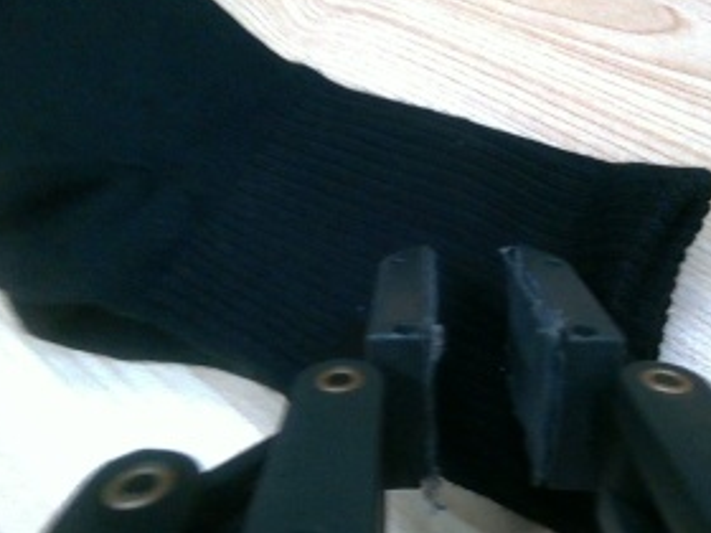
- The sock at (194, 196): more than 0.1m from the lens or not? (Y/N)
- Y
- What's farther from the viewpoint: the point at (615, 354) or the point at (564, 128)?
- The point at (564, 128)
- Tell me how far into the scene the point at (46, 425) sits, measured from the camera. A rough figure will do.
- 0.13m
- What's the depth of the point at (95, 120) in this frame? A rough figure will do.
- 0.15m
- If you measured straight from the point at (564, 128) to the sock at (194, 196) with a ruler, what would you get? A rough figure will do.
- 0.09m
- the point at (468, 79) further than 0.08m from cam
(Y/N)
- Y
- Checking: how far is the point at (326, 120) from my camera right now? A rough figure will do.
- 0.14m
- Looking at this photo, what's the depth of the point at (382, 105)? A rough figure will do.
- 0.13m
